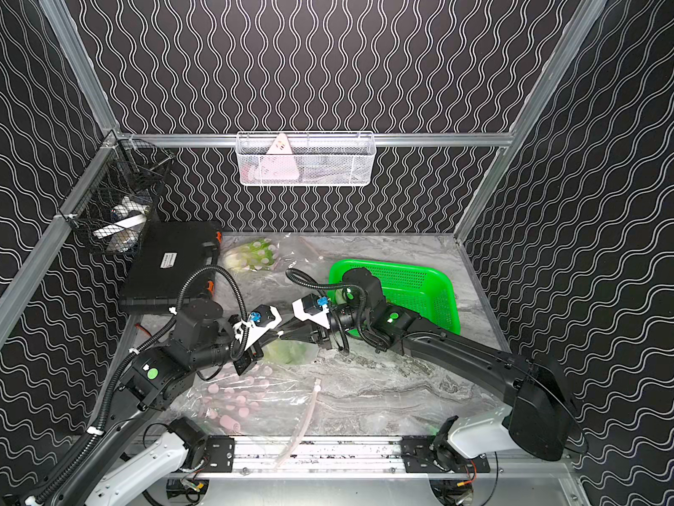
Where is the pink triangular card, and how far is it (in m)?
(279, 162), 0.882 m
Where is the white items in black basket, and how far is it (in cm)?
(128, 218), 76.5 cm
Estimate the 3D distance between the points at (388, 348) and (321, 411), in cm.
35.7
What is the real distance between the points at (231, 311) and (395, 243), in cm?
66.3
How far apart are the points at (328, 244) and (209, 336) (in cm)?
77.5
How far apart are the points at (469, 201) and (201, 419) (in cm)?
113.0
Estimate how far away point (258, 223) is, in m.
1.24
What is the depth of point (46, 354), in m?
0.70
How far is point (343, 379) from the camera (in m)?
0.88
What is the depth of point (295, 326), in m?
0.68
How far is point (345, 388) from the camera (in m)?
0.87
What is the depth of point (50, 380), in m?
0.70
